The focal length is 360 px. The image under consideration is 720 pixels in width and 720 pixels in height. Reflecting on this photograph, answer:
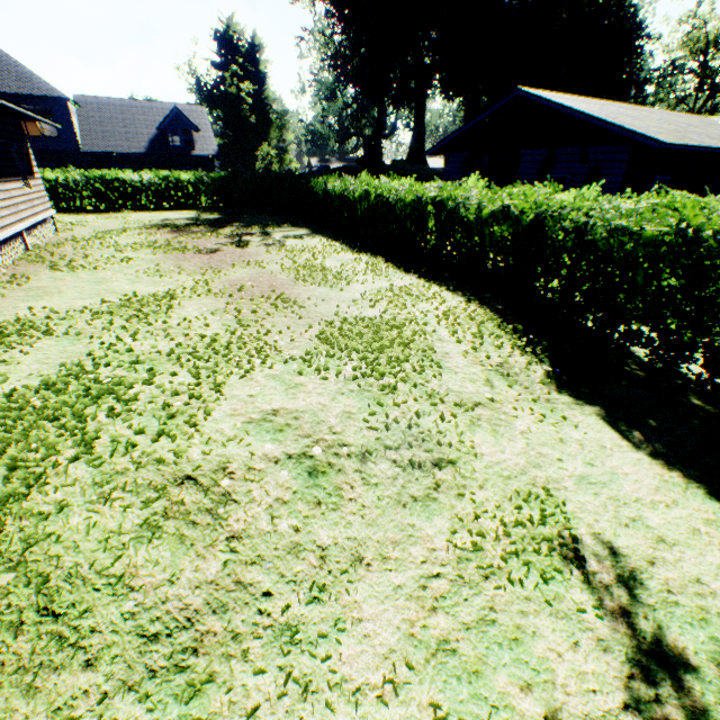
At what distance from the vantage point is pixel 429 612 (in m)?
3.25

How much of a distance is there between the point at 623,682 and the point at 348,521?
255 cm

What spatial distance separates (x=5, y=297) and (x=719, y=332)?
1436cm

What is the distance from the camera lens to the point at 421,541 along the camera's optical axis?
385 cm

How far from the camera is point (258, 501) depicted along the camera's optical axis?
12.2ft

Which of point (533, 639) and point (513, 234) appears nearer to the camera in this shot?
point (533, 639)

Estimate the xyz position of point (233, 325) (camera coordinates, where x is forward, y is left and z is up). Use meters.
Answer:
(6.82, 2.40, 0.65)

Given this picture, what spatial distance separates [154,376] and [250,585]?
320 cm

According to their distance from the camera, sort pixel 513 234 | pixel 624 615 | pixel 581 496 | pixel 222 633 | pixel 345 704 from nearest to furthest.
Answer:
1. pixel 345 704
2. pixel 222 633
3. pixel 624 615
4. pixel 581 496
5. pixel 513 234

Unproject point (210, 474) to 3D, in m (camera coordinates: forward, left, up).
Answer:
(3.77, 1.56, -1.20)

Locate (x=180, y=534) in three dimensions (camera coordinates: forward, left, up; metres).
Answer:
(3.38, 1.68, -1.64)

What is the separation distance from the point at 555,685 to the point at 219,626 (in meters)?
2.75

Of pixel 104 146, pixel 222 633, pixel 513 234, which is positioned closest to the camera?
pixel 222 633

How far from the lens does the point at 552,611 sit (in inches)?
129

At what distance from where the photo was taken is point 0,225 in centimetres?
1091

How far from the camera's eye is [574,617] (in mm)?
3250

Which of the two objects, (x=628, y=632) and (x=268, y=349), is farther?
(x=268, y=349)

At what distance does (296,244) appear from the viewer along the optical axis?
1398cm

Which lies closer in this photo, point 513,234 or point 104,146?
point 513,234

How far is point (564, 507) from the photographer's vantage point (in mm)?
4312

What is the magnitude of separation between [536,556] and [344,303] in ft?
19.3

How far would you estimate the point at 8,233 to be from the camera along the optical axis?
36.3 ft

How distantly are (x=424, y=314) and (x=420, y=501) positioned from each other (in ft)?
14.2
